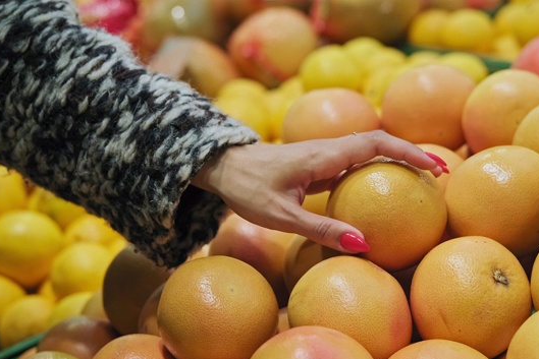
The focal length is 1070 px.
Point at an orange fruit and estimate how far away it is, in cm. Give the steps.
Position in the image: (471, 294)
Endpoints: (413, 277), (530, 313)
Apparent size = √((530 - 413)² + (313 - 277)²) = 122 px
Real size ≈ 8.4 cm
Depth = focal length × real size / apparent size = 1070 × 8.4 / 122 = 73.7 cm
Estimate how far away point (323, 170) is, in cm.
78.8
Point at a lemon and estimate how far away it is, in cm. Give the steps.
Position in the image: (23, 245)
Endpoints: (21, 210), (25, 287)
Apparent size = √((25 - 21)² + (287 - 210)²) = 77 px
Real size ≈ 8.9 cm
Depth = focal length × real size / apparent size = 1070 × 8.9 / 77 = 123.7 cm
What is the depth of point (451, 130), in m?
0.943
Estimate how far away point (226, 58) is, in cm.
159.6
